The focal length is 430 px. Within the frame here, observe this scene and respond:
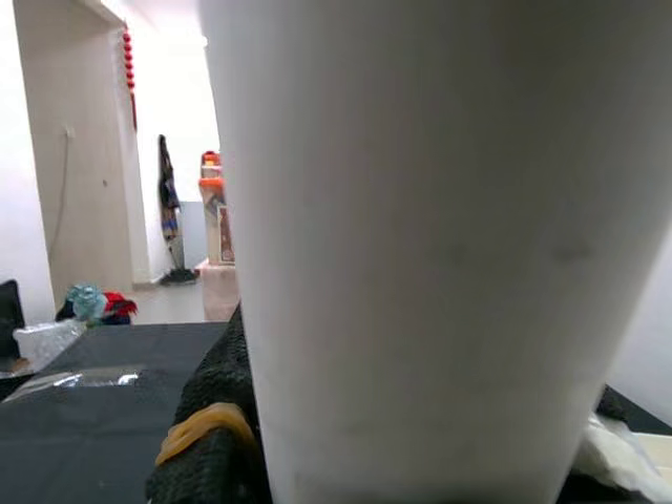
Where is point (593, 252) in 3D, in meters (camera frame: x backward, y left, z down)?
(-0.049, -0.030, 0.001)

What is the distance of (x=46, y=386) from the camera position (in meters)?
0.53

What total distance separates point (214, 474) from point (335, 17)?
6.4 centimetres

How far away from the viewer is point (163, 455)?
0.07 meters

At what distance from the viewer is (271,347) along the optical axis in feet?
0.20

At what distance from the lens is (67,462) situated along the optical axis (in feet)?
1.27

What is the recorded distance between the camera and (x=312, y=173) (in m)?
0.05

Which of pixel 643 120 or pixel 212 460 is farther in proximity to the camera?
pixel 212 460

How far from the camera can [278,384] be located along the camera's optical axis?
63 mm

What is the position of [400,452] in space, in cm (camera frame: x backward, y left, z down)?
(-6.0, -0.9, 3.0)

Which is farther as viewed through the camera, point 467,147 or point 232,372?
point 232,372

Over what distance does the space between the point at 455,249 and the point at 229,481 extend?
0.05 metres

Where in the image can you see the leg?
[441, 253]

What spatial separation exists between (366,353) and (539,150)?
0.101ft

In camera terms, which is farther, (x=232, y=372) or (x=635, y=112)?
(x=232, y=372)

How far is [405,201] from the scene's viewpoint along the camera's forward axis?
46 millimetres

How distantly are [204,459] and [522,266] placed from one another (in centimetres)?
5.4

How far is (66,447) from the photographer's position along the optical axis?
1.347 feet
